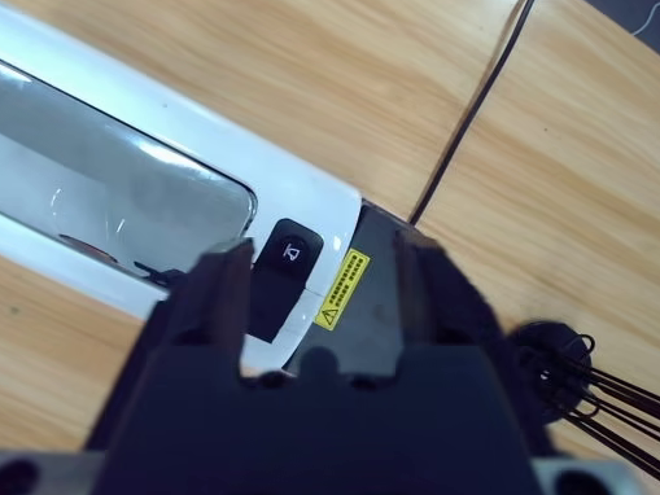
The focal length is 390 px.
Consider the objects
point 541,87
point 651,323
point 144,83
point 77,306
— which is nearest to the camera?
point 144,83

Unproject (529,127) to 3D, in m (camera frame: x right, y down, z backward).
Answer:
(0.200, -0.120, -0.394)

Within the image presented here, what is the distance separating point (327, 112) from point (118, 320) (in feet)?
0.902

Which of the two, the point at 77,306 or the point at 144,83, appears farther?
the point at 77,306

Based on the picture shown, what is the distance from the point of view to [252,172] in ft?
0.498

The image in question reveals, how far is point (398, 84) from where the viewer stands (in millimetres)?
375

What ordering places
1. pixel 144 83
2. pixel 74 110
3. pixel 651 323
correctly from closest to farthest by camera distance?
1. pixel 74 110
2. pixel 144 83
3. pixel 651 323

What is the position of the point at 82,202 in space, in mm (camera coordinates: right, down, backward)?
(-90, -16, -139)

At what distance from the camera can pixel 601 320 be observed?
0.415m

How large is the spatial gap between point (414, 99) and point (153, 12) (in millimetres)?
248

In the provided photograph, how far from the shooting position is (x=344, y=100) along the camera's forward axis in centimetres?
36.9

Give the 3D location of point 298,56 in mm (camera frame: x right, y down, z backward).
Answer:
(-29, -177, -361)

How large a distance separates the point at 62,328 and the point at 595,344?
53.6 cm

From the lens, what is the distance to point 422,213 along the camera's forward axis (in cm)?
38.0

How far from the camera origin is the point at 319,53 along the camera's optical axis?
1.193 feet

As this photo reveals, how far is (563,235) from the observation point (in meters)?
0.404

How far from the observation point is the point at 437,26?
376 millimetres

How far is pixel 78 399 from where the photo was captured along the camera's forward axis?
1.141ft

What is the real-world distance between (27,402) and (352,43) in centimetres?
44.9

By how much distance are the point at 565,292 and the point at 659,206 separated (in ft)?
0.459

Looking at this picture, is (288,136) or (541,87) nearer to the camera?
(288,136)

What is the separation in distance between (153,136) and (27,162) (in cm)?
4.4
